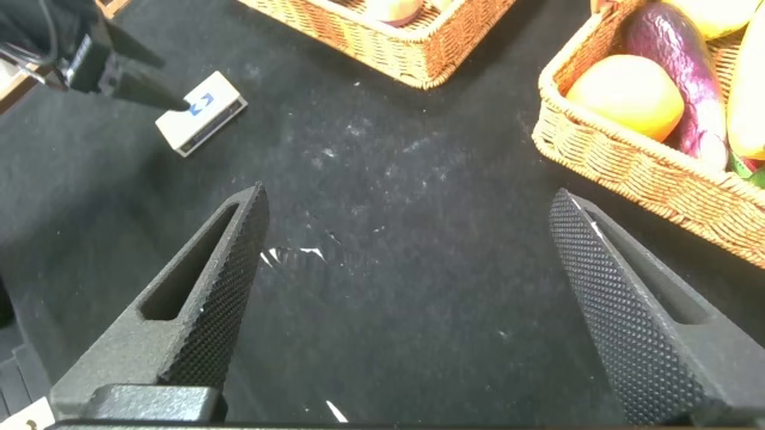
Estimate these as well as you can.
<question>What does the box measure lengthwise?</question>
<answer>9.9 centimetres</answer>
